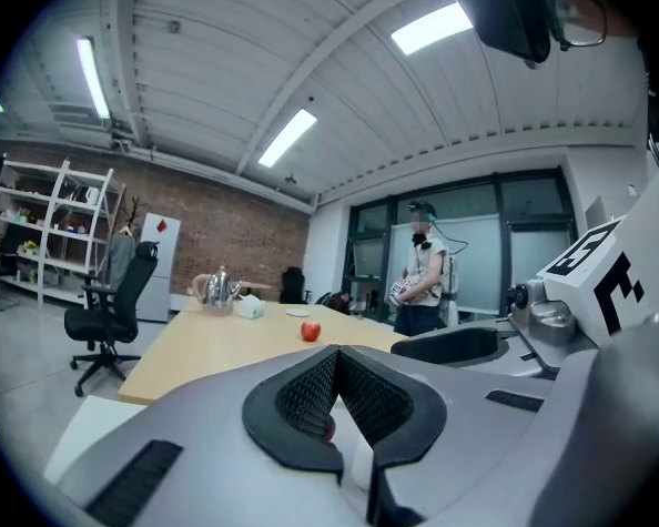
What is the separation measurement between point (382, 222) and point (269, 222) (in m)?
2.239

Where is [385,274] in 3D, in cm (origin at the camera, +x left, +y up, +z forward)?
(-89.9, -18.0, 260.9)

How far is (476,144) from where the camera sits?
53.40 inches

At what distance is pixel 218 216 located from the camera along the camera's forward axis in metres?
2.683

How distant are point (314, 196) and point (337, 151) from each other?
1.487 meters

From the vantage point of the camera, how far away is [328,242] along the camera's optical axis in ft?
10.892

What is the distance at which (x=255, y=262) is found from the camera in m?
3.161

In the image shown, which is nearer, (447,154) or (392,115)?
(392,115)

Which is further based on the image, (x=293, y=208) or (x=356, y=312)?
(x=293, y=208)

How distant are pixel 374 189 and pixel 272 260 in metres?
2.388

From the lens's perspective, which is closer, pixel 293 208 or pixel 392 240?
pixel 392 240

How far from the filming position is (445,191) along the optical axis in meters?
2.079

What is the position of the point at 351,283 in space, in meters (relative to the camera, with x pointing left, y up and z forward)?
(-0.425, -0.395, 3.270)

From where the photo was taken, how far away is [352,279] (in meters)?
3.164

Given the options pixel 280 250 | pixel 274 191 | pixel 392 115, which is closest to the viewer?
pixel 392 115

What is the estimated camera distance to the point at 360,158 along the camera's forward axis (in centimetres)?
229.3

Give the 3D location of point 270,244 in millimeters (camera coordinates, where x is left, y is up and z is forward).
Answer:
(1220, 387, 3352)

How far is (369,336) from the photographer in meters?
0.727

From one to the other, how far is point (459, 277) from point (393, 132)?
6.650 feet

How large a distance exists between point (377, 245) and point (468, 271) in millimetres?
1524

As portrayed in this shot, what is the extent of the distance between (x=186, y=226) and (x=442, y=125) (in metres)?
3.952

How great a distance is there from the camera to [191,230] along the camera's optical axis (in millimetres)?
2399

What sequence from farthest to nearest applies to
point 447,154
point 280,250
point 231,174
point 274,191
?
point 280,250, point 274,191, point 231,174, point 447,154
